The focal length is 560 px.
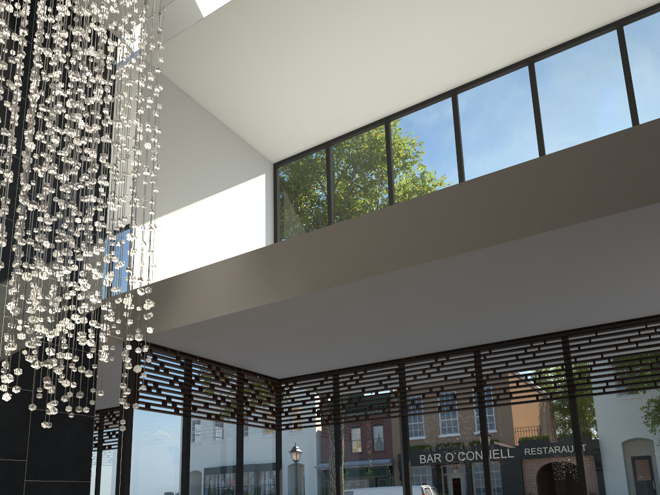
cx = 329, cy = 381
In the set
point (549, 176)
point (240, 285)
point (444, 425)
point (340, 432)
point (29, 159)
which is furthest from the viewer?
point (340, 432)

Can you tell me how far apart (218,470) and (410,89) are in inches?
193

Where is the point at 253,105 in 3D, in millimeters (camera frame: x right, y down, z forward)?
(-918, -3314, 6683)

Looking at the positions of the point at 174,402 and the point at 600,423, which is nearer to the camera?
the point at 600,423

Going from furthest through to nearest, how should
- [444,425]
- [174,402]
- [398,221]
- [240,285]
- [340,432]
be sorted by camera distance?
[340,432], [444,425], [174,402], [240,285], [398,221]

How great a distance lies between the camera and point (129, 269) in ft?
10.6

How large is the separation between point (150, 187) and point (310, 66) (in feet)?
7.28

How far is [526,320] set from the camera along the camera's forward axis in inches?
197

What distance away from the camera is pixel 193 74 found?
6177 millimetres

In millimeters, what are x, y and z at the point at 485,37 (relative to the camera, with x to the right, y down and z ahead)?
(1624, -3583, 5800)

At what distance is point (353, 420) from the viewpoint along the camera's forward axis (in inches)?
252

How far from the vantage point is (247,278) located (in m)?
4.57

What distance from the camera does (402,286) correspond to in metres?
4.13

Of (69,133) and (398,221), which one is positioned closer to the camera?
(69,133)

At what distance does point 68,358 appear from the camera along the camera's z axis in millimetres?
3315

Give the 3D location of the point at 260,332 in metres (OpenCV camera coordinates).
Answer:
(-0.65, -0.45, 5.15)

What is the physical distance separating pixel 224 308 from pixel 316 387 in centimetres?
238

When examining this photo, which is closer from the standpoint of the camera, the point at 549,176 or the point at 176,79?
the point at 549,176

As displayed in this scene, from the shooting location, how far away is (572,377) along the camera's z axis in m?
5.29

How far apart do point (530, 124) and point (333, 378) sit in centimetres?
351

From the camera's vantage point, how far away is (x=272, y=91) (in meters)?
6.46

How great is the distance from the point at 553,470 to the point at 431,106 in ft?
14.6

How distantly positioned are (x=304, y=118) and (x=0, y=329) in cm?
452
